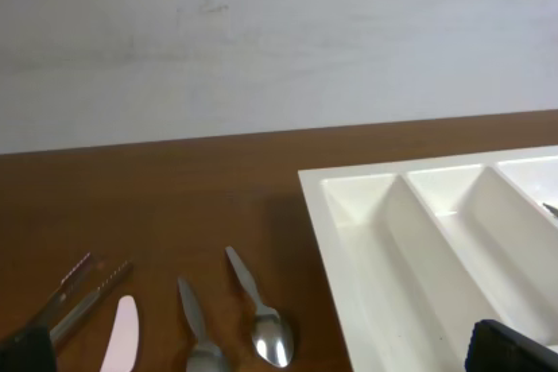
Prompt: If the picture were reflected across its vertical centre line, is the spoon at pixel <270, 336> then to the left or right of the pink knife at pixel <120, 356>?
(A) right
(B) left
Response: B

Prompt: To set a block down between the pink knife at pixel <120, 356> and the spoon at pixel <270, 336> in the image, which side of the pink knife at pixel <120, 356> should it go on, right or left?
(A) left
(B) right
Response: B

